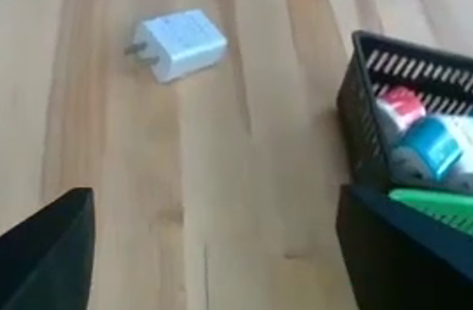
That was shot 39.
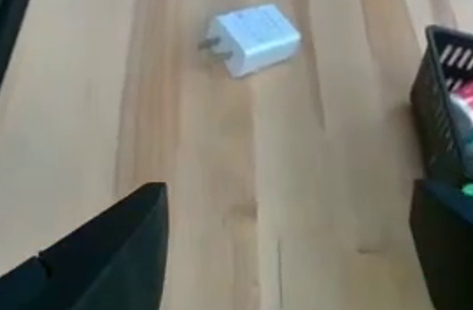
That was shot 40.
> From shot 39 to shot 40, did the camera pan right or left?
Left
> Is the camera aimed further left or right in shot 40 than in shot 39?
Left
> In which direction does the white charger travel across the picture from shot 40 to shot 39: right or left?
Left
